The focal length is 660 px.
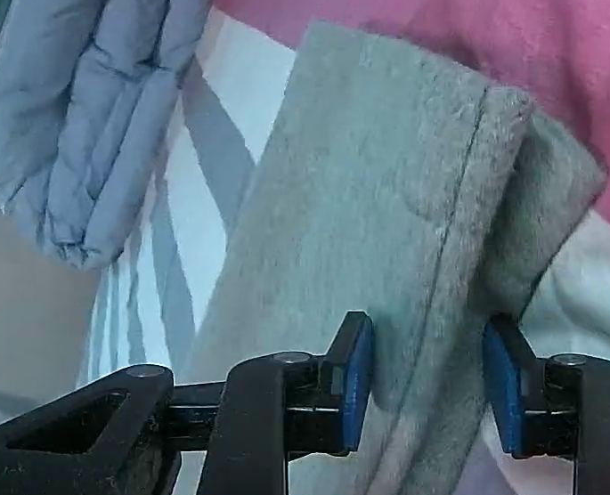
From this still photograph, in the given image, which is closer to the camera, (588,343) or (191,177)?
(588,343)

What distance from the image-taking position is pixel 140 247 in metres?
0.715

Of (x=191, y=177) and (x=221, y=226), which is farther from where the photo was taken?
(x=191, y=177)

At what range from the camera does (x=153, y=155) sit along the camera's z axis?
83.7 centimetres

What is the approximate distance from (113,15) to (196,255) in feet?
1.679

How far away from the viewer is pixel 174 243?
50.0 centimetres

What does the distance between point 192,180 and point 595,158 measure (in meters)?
0.415

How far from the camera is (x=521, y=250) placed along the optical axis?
0.395 ft

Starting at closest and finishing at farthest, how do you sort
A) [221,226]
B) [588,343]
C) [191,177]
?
[588,343], [221,226], [191,177]

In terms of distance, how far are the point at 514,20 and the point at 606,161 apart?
5.9 cm

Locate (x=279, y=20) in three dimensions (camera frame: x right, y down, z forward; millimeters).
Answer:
(-19, -141, 403)

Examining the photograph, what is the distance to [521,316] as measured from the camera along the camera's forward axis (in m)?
0.120

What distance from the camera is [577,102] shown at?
0.417ft

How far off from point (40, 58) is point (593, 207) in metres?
0.827

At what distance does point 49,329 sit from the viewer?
72.76 inches

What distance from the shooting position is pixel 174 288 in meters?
0.464

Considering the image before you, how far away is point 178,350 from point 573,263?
1.057 feet

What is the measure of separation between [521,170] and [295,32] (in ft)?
0.844

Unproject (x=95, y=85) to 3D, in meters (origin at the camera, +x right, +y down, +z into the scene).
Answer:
(-0.283, -0.204, 0.838)

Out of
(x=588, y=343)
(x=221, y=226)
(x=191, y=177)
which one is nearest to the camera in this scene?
(x=588, y=343)

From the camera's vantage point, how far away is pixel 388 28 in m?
0.232

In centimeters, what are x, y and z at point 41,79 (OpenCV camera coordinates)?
(-35.5, -20.7, 81.6)
